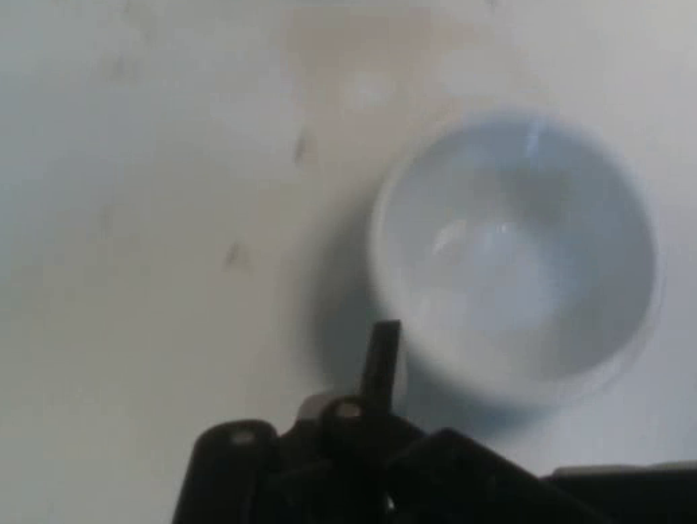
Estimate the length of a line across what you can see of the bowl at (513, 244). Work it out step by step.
Physical size ≈ 13.8 cm
Opposite edges: (442, 134), (593, 390)
Apparent size = √((593 − 442)² + (390 − 134)²) = 297 px
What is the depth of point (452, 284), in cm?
42.3
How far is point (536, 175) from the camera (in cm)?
41.8
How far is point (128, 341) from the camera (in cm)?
40.2
